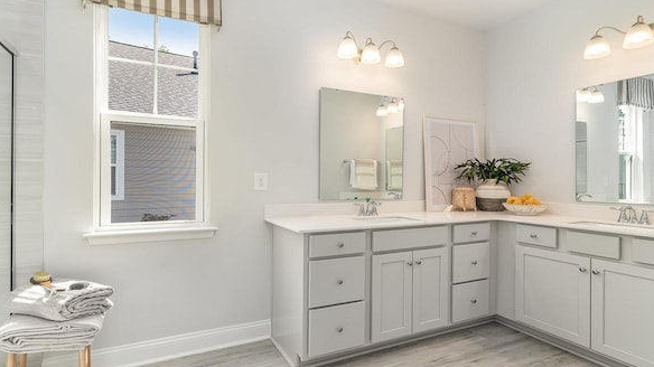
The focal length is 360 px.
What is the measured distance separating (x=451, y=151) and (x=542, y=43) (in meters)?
1.17

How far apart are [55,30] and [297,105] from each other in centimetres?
148

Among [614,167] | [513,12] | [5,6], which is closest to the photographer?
[5,6]

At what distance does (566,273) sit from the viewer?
7.89 feet

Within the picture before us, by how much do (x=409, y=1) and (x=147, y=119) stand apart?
224cm

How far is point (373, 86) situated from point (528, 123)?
145 centimetres

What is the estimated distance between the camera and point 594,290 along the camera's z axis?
2251 millimetres

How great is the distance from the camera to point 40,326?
5.06ft

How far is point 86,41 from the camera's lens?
82.0 inches

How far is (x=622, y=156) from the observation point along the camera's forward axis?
2.58m

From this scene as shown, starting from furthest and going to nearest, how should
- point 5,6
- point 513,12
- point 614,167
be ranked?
point 513,12 > point 614,167 > point 5,6

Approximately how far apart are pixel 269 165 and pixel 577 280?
2.17 metres

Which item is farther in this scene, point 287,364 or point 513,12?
point 513,12

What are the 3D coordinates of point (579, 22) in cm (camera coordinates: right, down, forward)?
(198, -126, 285)

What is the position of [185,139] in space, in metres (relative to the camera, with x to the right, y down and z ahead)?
(-0.92, -0.29, 2.37)

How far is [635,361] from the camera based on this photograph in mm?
2051

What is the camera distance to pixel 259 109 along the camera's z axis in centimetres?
255

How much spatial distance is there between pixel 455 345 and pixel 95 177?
2.55 meters

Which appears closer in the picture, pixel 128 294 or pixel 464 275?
pixel 128 294

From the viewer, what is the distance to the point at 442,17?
329 cm

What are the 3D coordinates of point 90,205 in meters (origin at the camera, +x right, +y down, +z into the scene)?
(-1.37, 0.13, 2.10)

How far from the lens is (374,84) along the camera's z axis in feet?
9.86
